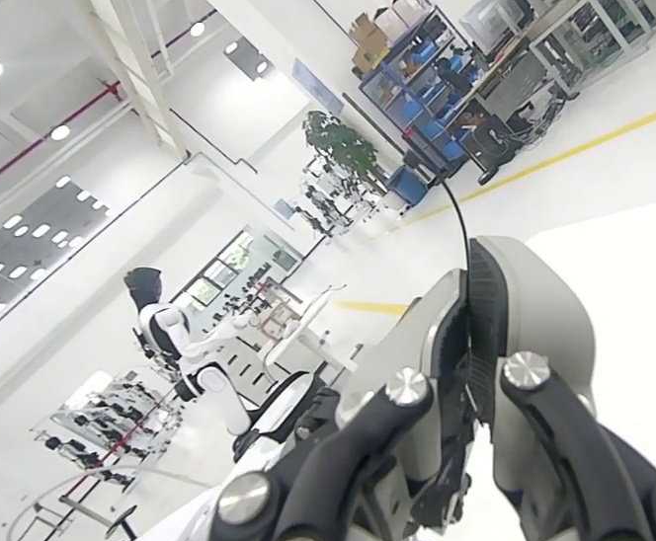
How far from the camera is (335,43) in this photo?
4.852 metres

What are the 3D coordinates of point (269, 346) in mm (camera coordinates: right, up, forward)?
(-350, -526, 3352)

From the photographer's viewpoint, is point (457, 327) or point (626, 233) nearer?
point (457, 327)

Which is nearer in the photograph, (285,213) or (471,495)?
(471,495)

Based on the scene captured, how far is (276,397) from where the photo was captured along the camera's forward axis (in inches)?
128.12

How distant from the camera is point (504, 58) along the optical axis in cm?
363.4

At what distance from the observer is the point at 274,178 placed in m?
7.270

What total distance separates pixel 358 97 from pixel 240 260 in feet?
10.300

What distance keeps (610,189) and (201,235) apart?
613.2 centimetres

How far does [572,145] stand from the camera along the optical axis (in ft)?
9.355

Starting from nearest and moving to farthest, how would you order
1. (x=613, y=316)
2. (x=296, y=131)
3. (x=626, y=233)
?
(x=613, y=316)
(x=626, y=233)
(x=296, y=131)

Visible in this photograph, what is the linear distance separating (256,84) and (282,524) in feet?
25.908

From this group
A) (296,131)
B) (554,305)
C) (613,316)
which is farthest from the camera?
(296,131)

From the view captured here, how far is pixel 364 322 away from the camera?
3.959 m

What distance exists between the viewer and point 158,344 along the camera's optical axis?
297.6 centimetres

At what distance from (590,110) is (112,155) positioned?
6.609 m

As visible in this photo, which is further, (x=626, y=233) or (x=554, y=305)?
(x=626, y=233)

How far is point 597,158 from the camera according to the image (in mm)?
2397

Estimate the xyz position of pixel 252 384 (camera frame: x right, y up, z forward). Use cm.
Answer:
(-47.0, -81.0, 345.6)

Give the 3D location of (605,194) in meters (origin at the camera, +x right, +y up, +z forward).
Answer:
(1.449, 0.406, 2.014)

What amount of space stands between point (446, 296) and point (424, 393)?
34mm

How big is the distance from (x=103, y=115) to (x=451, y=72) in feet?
16.994

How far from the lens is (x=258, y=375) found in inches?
136.85
